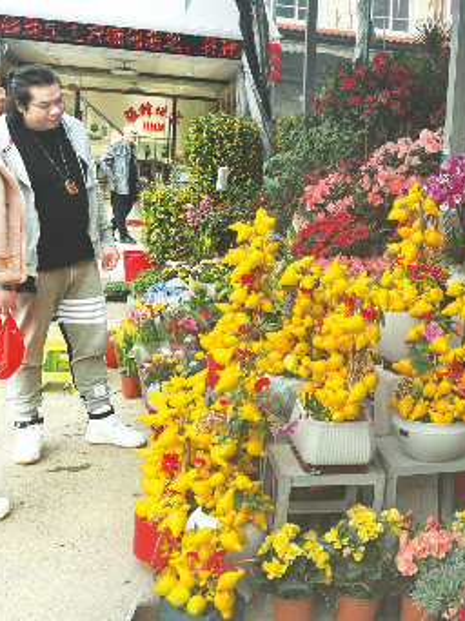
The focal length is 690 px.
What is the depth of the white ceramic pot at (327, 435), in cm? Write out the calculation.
Opposite edges: (290, 435), (373, 435)
Real size ≈ 26.8 cm
Size in pixels = 373 − 290 = 83 px
Depth = focal length × real size / size in pixels = 690 × 26.8 / 83 = 222.8 cm
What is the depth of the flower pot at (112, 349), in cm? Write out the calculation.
Opposite edges: (109, 331), (114, 368)
Real size ≈ 27.3 cm
Size in pixels = √((114 − 109)² + (368 − 331)²) = 37 px
Depth = focal length × real size / size in pixels = 690 × 27.3 / 37 = 509.1 cm
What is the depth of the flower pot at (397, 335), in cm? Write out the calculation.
Opposite edges: (403, 311), (390, 362)
Real size ≈ 21.7 cm
Size in pixels = √((403 − 390)² + (362 − 311)²) = 53 px
Depth = focal length × real size / size in pixels = 690 × 21.7 / 53 = 282.5 cm
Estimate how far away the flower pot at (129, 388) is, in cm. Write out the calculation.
Opposite edges: (130, 375), (130, 398)
Real size ≈ 15.0 cm
Size in pixels = 398 − 375 = 23 px
Depth = focal length × real size / size in pixels = 690 × 15.0 / 23 = 450.0 cm
